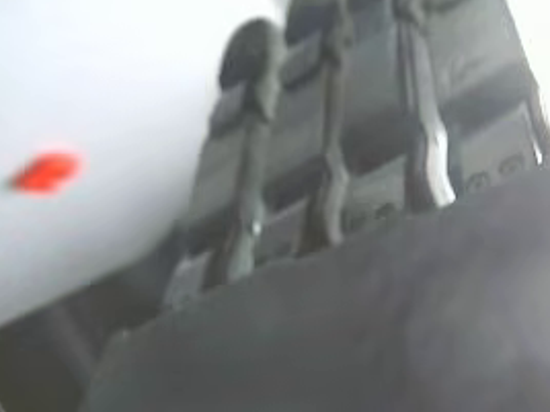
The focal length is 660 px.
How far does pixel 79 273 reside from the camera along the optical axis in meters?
0.671

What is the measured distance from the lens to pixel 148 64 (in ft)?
1.236

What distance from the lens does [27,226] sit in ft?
1.564

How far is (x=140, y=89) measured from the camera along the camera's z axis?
0.400 m

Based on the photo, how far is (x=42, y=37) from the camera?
0.951 feet

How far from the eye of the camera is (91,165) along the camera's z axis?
1.490 ft

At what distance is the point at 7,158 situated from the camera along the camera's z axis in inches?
14.46

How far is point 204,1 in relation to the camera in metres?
0.349

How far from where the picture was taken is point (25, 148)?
37.2 cm

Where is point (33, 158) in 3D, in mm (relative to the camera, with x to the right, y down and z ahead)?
(-143, -28, 390)
